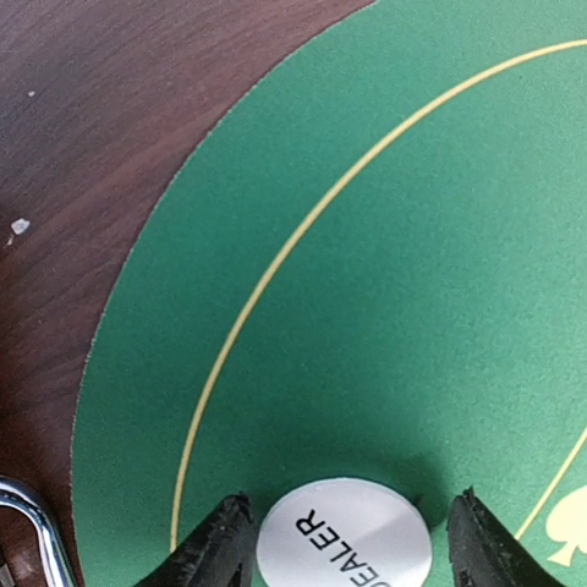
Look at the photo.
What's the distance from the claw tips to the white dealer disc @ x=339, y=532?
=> 0.5 cm
